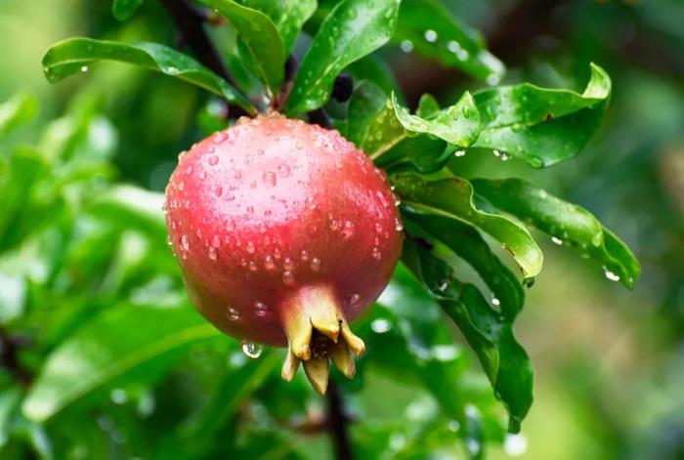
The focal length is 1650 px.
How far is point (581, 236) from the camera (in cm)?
51.3
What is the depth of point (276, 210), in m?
0.452
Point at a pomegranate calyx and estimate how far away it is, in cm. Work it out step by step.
Location: (318, 337)
Edges: (306, 286), (324, 393)
Size in pixels = √((324 - 306)² + (393 - 286)²) = 109 px
Actual size ≈ 3.0 cm
Depth = focal length · actual size / size in pixels = 1650 · 3.0 / 109 = 45.4 cm
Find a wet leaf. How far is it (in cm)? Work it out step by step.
Location: (135, 55)
Edges: (49, 49), (250, 104)
Size in pixels = √((250 - 49)² + (104 - 49)²) = 208 px
Actual size ≈ 6.5 cm
Depth = focal length · actual size / size in pixels = 1650 · 6.5 / 208 = 51.6 cm
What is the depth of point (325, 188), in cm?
45.7
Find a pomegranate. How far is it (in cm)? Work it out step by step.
Location: (283, 238)
Edges: (229, 129), (352, 375)
Size in pixels = √((352 - 229)² + (375 - 129)²) = 275 px
Actual size ≈ 7.6 cm
Depth = focal length · actual size / size in pixels = 1650 · 7.6 / 275 = 45.6 cm
